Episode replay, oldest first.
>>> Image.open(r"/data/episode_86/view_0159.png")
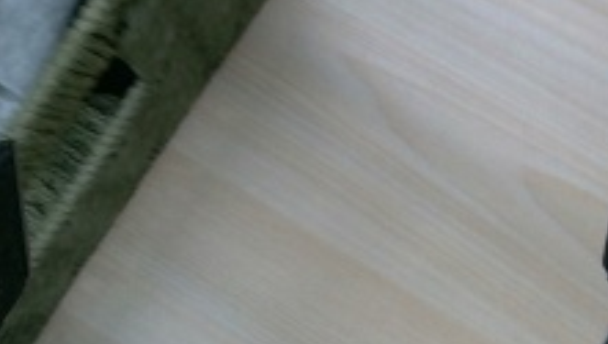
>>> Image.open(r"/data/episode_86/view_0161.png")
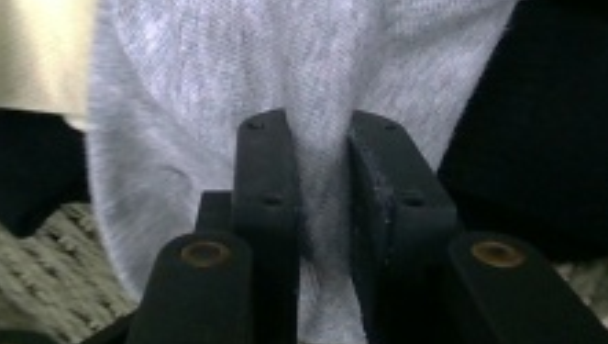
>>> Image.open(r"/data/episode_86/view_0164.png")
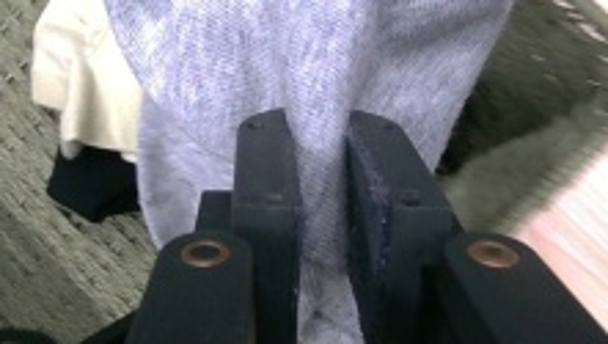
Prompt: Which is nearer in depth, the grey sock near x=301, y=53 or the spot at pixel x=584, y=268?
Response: grey sock near x=301, y=53

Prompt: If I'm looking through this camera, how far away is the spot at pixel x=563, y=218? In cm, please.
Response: 29.5

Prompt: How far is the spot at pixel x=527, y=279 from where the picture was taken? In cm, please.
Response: 7.0

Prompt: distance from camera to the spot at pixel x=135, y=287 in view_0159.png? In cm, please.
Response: 24.8

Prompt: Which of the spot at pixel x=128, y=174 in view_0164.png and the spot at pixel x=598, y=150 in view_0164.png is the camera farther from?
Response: spot at pixel x=128, y=174 in view_0164.png

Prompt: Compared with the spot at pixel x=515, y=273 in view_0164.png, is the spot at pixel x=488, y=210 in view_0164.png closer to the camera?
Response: No.

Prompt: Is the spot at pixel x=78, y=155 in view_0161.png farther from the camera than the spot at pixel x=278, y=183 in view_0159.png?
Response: No.

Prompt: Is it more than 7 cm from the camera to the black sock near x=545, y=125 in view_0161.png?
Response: Yes.

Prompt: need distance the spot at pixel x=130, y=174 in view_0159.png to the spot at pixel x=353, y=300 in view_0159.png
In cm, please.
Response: 10.2

